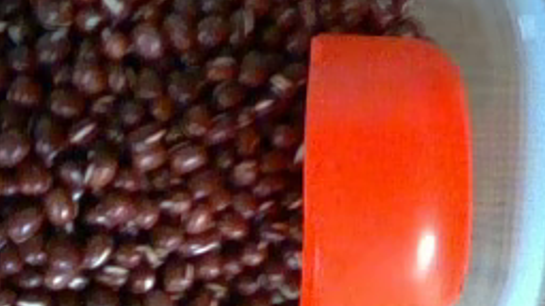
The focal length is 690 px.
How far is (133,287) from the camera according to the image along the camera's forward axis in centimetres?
14.8

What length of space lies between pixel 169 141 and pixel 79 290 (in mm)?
37

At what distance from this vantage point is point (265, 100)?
0.490 ft

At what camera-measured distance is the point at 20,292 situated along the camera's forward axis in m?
0.144

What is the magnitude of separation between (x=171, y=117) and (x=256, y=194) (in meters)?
0.025

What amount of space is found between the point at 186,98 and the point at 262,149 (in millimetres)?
20

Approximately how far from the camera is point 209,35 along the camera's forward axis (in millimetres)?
146

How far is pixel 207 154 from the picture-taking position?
149mm

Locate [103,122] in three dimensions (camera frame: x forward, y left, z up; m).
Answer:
(0.142, 0.034, 0.006)

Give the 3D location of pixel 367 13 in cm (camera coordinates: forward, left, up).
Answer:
(15.4, -2.1, 3.1)

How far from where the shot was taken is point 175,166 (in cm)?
14.6

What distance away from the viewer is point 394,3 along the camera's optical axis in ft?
0.508

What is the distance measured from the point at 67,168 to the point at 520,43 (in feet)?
0.308

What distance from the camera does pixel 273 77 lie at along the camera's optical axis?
0.491 ft

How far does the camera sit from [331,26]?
0.153 metres

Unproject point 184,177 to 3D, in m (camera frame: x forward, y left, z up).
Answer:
(0.148, 0.018, -0.005)
